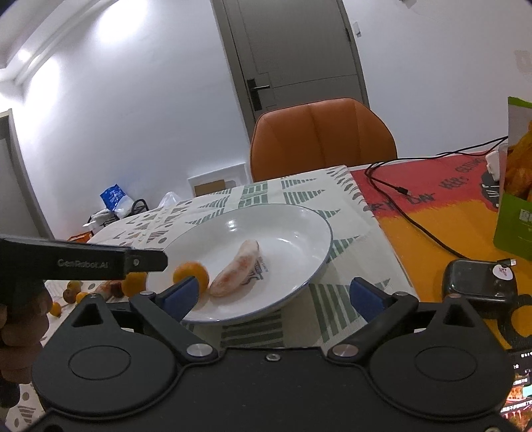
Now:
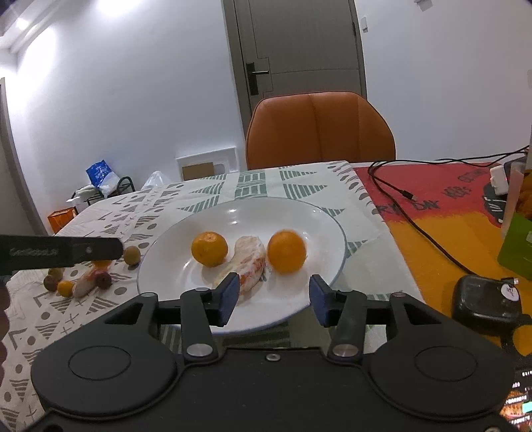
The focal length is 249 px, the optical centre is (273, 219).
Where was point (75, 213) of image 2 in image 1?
[92, 235]
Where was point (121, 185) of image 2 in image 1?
[136, 208]
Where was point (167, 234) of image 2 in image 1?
[174, 244]
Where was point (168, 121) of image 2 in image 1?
[177, 142]
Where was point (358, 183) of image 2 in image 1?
[352, 184]
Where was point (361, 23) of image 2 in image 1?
[354, 28]
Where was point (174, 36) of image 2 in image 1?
[174, 59]
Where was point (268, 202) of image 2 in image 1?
[264, 208]
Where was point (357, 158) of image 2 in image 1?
[358, 161]
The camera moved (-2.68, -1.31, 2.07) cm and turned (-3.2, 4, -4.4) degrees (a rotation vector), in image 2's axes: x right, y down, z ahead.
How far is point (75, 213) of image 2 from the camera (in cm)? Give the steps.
In image 1: (92, 235)
Lens distortion: too large to triangulate
Depth by eye ≈ 173.4 cm
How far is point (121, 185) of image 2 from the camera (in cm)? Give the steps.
In image 1: (136, 208)
Lens distortion: too large to triangulate
Depth by eye ≈ 175.7 cm
